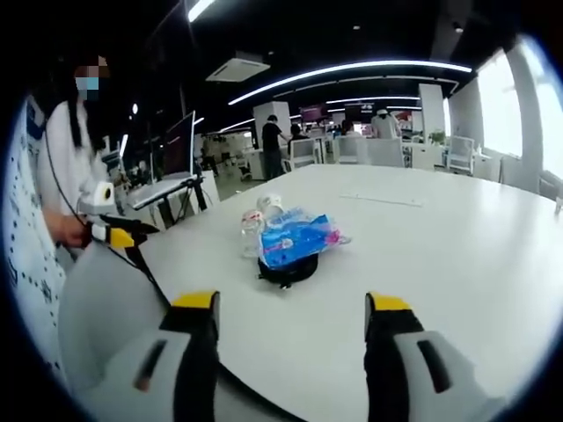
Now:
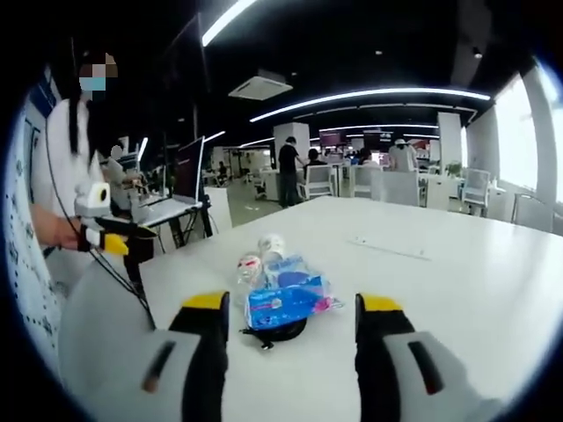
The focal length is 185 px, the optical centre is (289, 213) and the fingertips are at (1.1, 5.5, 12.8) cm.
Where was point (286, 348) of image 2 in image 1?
[300, 287]
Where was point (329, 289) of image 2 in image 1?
[334, 226]
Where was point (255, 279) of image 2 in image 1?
[261, 230]
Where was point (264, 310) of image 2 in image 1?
[276, 251]
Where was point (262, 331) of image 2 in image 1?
[277, 271]
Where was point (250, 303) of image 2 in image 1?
[263, 244]
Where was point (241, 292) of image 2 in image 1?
[248, 244]
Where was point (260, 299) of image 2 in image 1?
[272, 239]
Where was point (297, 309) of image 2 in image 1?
[308, 246]
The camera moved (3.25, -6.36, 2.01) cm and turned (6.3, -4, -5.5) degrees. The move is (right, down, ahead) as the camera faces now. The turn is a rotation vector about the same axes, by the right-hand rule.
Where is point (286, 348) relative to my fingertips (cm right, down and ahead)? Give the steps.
Match in image 1: (300, 287)
Lens distortion: too large to triangulate
Estimated depth ≈ 23.3 cm
Right of the camera ≈ -0.5 cm
Down from the camera ≈ 21.0 cm
From the fingertips = (right, down, depth) - fingertips = (-0.5, 21.0, 23.3) - (1.1, 5.5, 12.8) = (-1.6, 15.5, 10.5) cm
Between the fingers? no
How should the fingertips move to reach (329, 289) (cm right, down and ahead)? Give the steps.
Match in image 1: (334, 226)
Lens distortion: too large to triangulate
Estimated depth ≈ 28.9 cm
Right of the camera ≈ 6.7 cm
Down from the camera ≈ 12.7 cm
From the fingertips = (right, down, depth) - fingertips = (6.7, 12.7, 28.9) - (1.1, 5.5, 12.8) = (5.6, 7.2, 16.1) cm
Between the fingers? no
